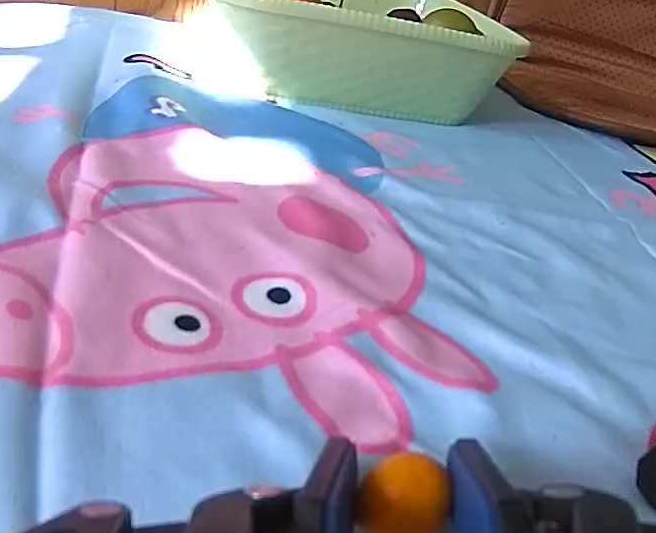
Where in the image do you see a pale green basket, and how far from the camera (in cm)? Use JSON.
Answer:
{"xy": [365, 49], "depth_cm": 35.3}

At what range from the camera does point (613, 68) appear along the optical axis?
0.58m

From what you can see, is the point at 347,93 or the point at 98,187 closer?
the point at 98,187

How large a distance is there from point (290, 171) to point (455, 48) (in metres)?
0.12

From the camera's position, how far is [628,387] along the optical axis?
218 mm

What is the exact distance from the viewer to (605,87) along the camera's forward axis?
0.56m

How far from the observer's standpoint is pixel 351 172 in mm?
309

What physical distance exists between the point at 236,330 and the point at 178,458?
0.05m

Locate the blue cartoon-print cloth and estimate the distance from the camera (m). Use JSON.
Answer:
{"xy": [195, 399], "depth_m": 0.179}

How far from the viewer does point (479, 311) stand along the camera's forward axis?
238mm

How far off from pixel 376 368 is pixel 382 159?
0.484ft

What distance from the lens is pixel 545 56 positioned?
1.858ft

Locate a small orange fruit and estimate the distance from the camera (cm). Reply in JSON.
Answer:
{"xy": [402, 501], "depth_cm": 14.3}

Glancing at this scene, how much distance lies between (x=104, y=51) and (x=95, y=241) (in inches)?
7.48

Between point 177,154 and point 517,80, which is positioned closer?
point 177,154

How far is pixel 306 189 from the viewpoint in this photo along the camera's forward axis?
28.6 centimetres

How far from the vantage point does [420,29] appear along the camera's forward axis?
1.134 ft

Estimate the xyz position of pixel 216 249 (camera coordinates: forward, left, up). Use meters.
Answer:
(0.238, 0.036, 0.005)

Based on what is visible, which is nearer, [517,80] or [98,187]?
[98,187]

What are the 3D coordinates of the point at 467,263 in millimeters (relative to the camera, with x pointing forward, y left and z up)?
(264, -50, 1)
